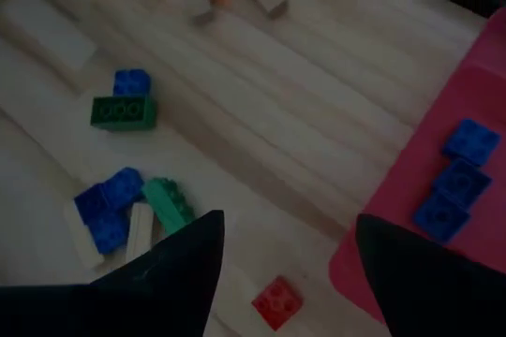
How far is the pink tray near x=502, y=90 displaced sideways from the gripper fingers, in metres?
Maybe 0.210 m right.

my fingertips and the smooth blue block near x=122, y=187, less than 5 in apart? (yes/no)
No.

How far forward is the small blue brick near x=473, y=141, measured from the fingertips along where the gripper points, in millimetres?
Estimated 153 mm.

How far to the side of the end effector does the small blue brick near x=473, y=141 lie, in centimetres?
I'd say 16.5 cm right.

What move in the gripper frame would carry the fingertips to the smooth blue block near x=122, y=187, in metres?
It's 0.154 m left, 0.068 m down and 0.183 m forward.

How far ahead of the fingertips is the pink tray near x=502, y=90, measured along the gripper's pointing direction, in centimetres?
Looks like 19.4 cm.

